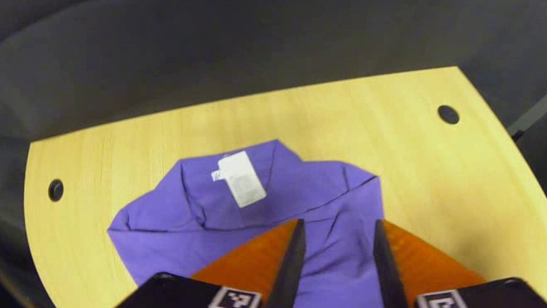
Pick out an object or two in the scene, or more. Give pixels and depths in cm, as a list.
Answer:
- pale wooden counter [470, 182]: 40.3 cm
- white tag [241, 178]: 44.4 cm

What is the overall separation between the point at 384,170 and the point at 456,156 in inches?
6.52

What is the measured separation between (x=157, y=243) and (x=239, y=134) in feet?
0.891

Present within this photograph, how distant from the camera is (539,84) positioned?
0.537 m

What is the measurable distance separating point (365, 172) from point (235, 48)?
1.024ft

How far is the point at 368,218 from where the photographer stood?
15.19 inches

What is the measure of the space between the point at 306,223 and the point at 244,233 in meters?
0.098

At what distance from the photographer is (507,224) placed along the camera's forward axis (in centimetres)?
34.4

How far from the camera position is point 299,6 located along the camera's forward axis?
0.288 meters

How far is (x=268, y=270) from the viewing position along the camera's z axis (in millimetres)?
97

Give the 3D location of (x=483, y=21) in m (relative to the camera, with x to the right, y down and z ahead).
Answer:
(0.419, -0.306, 0.347)

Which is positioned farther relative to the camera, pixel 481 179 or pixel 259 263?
pixel 481 179

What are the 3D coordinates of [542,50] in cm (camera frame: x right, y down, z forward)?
(78.2, -33.0, 41.3)

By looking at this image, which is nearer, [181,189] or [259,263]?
[259,263]

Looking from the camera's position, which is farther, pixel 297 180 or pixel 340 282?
pixel 297 180

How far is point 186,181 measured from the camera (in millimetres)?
446

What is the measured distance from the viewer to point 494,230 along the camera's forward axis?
347mm

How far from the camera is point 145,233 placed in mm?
401
